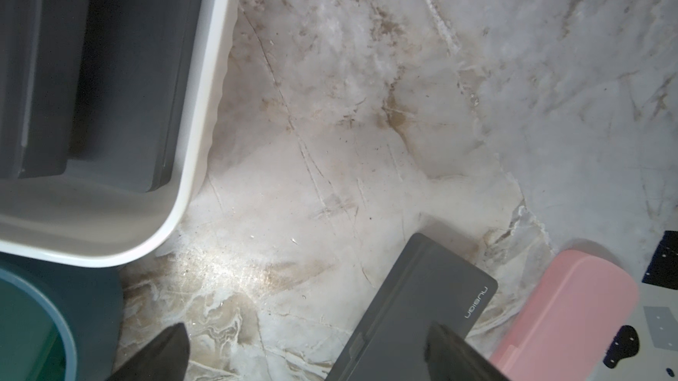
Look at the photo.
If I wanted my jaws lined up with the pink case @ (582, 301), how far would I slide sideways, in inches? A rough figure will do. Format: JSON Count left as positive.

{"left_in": -9}

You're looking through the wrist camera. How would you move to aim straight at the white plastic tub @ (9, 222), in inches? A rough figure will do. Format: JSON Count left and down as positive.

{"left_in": 7, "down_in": 0}

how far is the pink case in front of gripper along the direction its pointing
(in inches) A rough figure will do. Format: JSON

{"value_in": 4}

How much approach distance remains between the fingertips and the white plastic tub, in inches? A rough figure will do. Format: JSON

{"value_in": 2}

